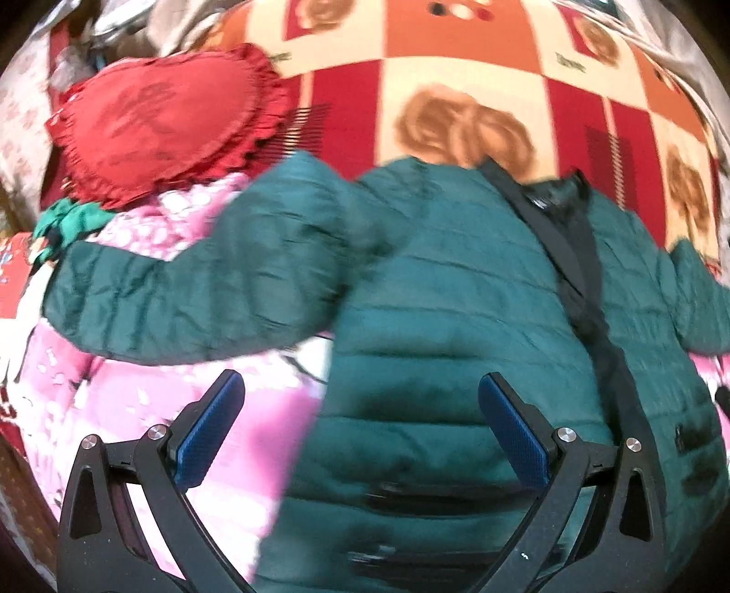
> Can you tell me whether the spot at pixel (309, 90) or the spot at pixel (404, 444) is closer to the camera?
the spot at pixel (404, 444)
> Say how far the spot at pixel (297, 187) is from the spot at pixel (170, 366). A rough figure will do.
approx. 19 cm
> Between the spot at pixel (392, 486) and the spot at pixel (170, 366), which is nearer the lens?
the spot at pixel (392, 486)
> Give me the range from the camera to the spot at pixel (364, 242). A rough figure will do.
approx. 23 cm
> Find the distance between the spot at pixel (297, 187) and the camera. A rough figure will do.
approx. 22 cm
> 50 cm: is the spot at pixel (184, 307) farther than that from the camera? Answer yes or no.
no
